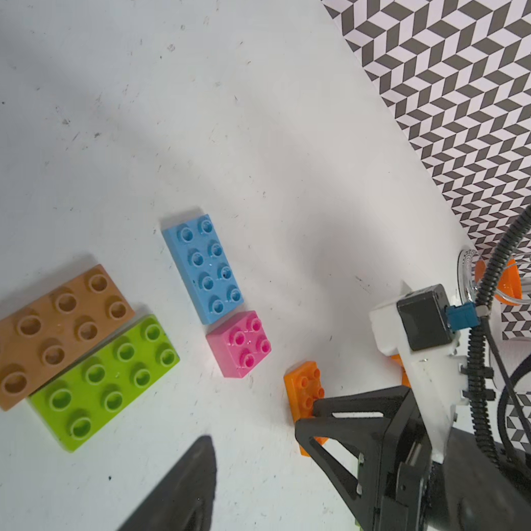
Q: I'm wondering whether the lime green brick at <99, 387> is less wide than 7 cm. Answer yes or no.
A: Yes.
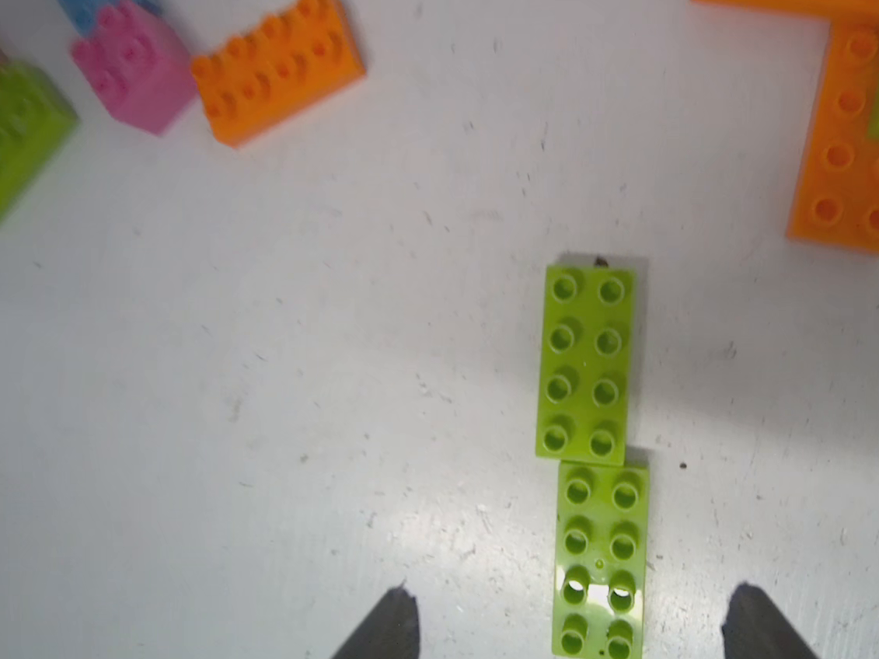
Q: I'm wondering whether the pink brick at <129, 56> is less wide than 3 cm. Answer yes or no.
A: No.
